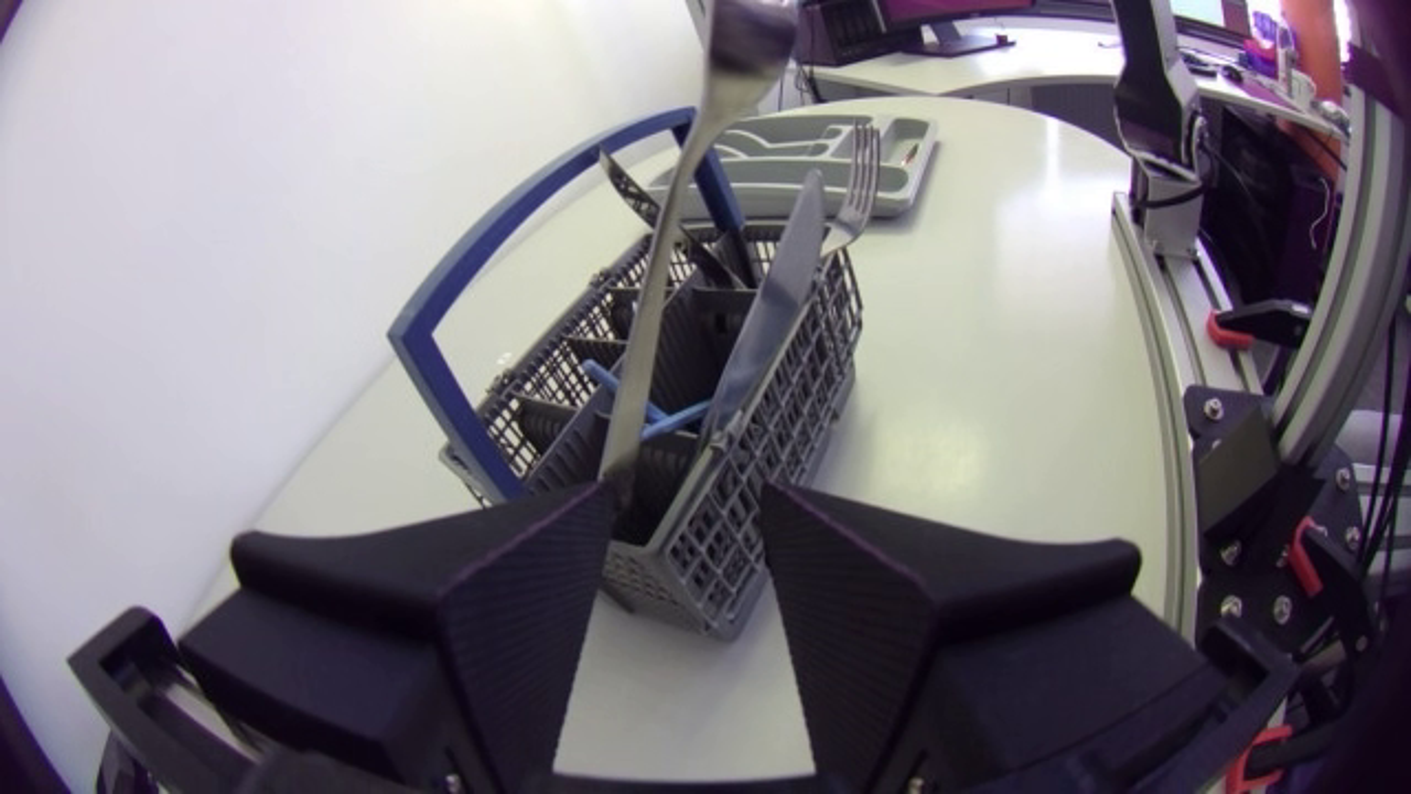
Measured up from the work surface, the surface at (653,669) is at 0.0 cm.
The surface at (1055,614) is 20.6 cm above the work surface.
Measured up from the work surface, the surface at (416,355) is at 19.9 cm.
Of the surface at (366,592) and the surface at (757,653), the surface at (366,592) is higher.
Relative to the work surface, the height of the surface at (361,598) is 23.1 cm.
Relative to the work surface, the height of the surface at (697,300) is 10.4 cm.
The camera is 25.9 cm above the work surface.
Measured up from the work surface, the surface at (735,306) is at 10.1 cm.
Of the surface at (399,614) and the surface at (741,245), the surface at (399,614) is higher.
